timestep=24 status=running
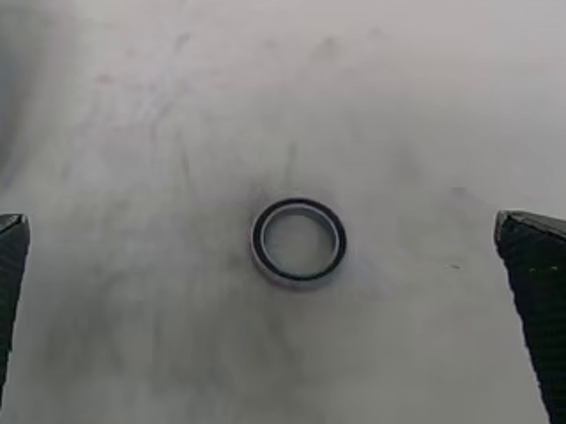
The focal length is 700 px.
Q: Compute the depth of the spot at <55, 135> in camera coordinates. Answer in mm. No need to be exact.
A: 149 mm, roughly.
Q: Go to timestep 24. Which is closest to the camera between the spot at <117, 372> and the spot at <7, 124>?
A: Going with the spot at <117, 372>.
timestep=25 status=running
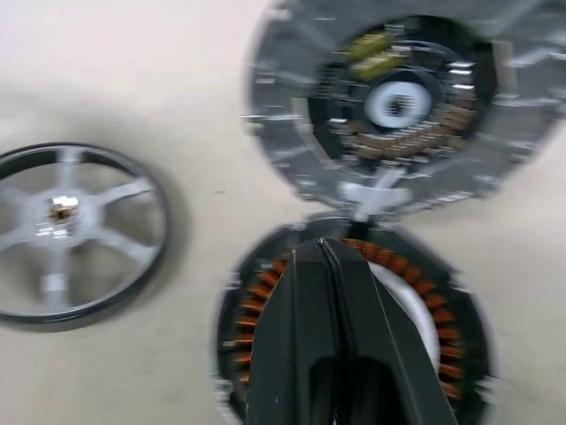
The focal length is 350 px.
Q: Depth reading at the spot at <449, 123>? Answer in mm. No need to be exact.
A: About 113 mm from the camera.
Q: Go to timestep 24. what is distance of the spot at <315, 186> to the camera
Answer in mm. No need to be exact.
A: Close to 150 mm.
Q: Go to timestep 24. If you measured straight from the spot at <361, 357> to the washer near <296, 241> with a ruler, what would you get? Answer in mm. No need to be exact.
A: About 26 mm, straight-line.
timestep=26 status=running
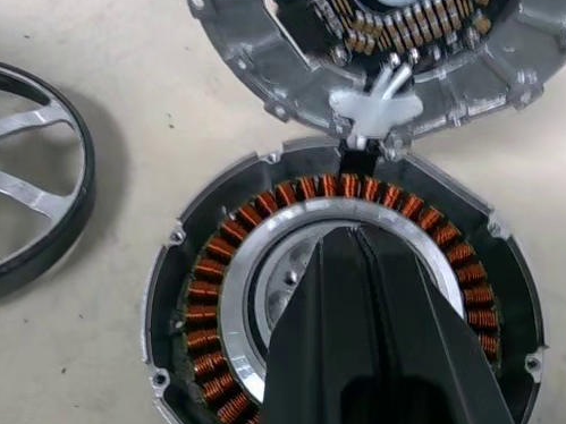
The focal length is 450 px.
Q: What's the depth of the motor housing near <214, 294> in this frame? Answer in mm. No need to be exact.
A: 116 mm.
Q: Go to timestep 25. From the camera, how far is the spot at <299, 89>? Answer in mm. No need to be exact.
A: Estimated at 109 mm.
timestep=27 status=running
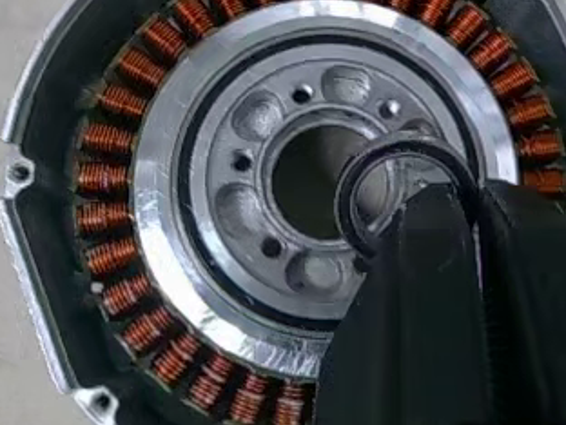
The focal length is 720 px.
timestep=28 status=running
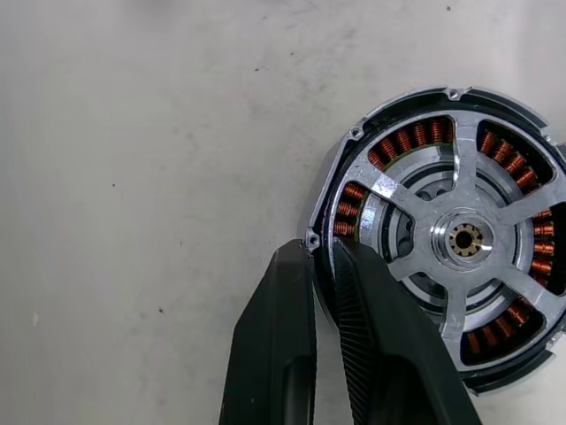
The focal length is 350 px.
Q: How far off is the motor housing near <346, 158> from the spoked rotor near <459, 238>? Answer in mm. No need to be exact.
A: Estimated: 41 mm.
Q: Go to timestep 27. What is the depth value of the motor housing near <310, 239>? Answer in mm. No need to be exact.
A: Somewhere near 113 mm.
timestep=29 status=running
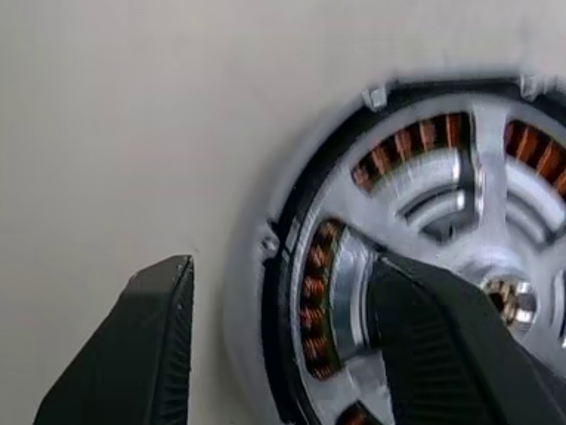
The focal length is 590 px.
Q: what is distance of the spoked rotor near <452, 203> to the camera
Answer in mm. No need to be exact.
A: It's 116 mm away.
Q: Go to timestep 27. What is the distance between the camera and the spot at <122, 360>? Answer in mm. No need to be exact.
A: The spot at <122, 360> sits about 113 mm away.
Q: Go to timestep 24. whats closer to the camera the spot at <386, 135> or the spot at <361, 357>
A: The spot at <361, 357> is nearer.
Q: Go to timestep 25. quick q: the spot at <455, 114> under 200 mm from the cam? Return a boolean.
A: true
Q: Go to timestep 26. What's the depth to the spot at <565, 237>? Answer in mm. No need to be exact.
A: About 144 mm from the camera.
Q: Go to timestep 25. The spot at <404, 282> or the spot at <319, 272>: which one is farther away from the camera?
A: The spot at <404, 282> is further.
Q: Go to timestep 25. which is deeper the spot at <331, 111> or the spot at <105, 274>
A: The spot at <105, 274> is further away.
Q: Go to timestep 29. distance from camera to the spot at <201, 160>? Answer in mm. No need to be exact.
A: 129 mm from the camera.
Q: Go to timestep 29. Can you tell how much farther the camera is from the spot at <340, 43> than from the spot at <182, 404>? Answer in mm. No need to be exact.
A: The spot at <340, 43> is 63 mm farther back.
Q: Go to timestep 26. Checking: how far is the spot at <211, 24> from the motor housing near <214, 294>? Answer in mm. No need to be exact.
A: About 66 mm, straight-line.
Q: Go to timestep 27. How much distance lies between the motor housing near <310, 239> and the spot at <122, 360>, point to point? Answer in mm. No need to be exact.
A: I'd say 33 mm.
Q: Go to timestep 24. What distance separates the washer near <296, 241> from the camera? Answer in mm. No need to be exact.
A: That's 144 mm.
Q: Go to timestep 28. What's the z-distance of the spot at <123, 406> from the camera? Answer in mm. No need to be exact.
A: I'd estimate 112 mm.
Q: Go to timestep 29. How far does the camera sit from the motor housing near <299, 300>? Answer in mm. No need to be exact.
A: That's 115 mm.
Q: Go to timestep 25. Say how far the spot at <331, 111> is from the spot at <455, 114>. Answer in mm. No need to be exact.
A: Best guess: 39 mm.
